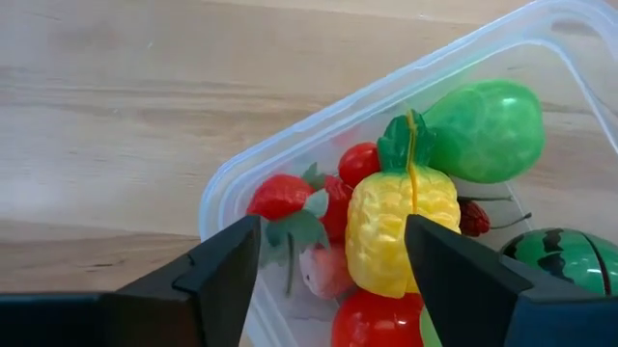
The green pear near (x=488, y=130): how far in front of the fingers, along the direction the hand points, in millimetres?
33 mm

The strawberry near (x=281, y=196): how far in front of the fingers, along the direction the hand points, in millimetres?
35 mm

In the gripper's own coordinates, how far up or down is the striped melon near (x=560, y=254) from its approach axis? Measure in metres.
Down 0.021 m

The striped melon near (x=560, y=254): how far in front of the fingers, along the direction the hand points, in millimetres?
16 mm

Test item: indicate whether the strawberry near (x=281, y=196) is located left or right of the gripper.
Left

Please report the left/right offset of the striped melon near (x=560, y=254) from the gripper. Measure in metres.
Right 0.096 m

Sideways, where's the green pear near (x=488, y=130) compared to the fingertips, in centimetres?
Right 6.4 cm

